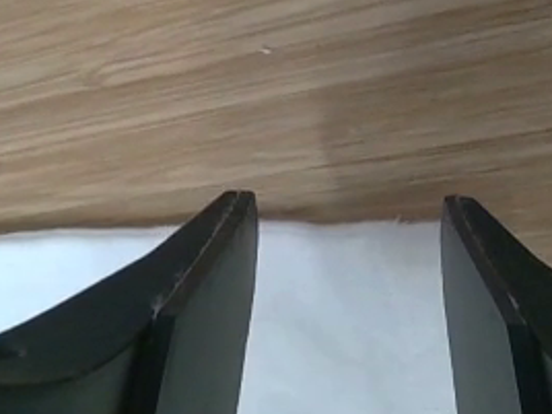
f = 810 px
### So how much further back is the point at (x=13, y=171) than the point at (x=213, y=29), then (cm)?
Just about 3.5 cm.

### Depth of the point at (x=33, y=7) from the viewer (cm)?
20.8 cm, roughly.

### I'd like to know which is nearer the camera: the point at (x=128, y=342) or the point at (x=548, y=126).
The point at (x=128, y=342) is nearer.

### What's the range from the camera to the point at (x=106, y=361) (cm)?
Depth: 7.0 cm.

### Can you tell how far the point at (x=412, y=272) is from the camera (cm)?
Somewhere near 18.3 cm.

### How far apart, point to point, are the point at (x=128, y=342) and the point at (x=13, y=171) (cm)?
Just about 15.7 cm.

